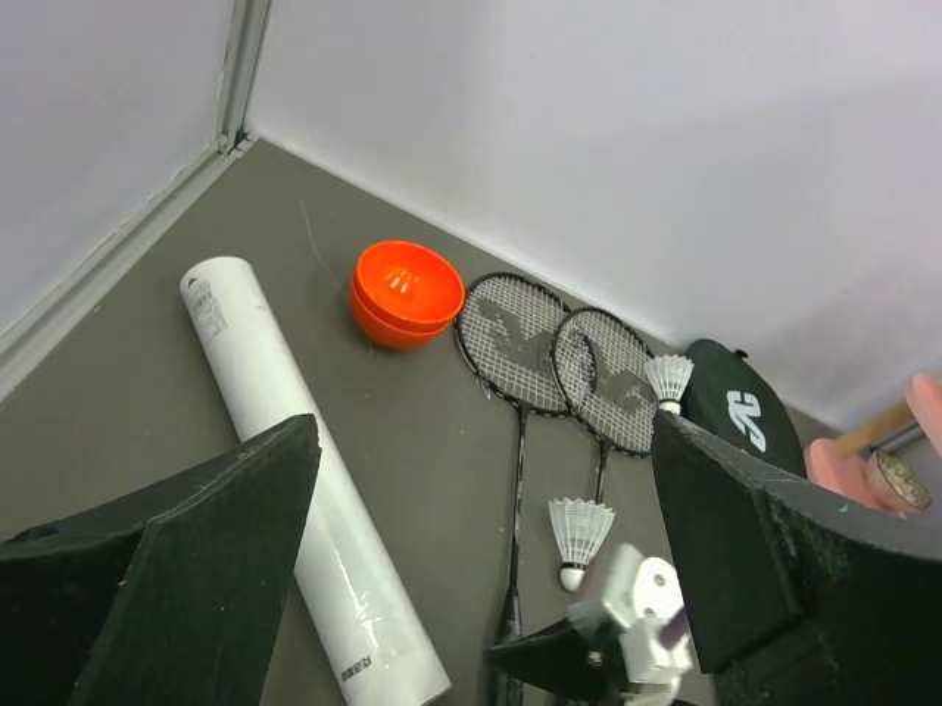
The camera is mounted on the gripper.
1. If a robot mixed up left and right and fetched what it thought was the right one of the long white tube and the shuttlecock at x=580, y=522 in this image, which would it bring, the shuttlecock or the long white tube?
The long white tube.
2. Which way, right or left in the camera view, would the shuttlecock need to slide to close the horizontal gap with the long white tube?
Left.
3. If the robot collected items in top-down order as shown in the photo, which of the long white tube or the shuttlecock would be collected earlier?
The shuttlecock.
